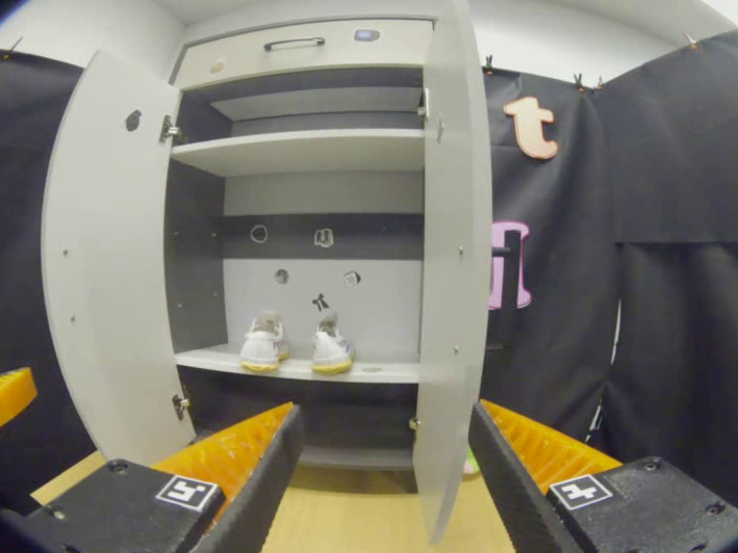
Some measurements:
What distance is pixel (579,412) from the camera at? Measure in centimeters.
About 103.0 cm
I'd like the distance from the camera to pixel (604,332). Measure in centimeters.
About 98.5 cm
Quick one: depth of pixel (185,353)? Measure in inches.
About 23.4 in
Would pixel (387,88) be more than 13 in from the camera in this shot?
Yes
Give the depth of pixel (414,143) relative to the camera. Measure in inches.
About 21.3 in
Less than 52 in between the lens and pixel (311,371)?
Yes
